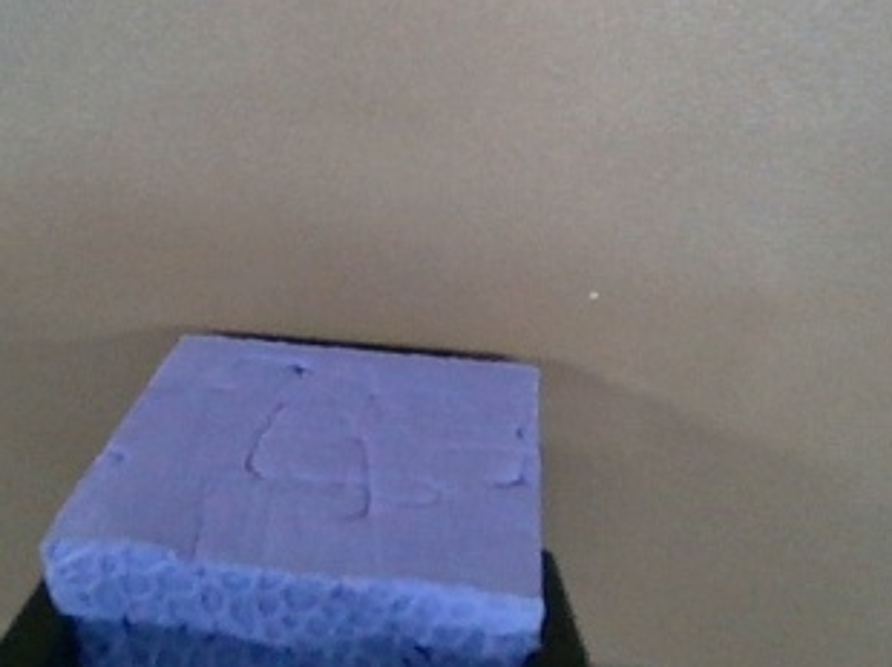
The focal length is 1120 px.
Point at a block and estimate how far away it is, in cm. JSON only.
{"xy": [294, 556], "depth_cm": 13.2}
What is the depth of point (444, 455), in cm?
15.8
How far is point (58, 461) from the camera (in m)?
0.215
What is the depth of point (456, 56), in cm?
17.5
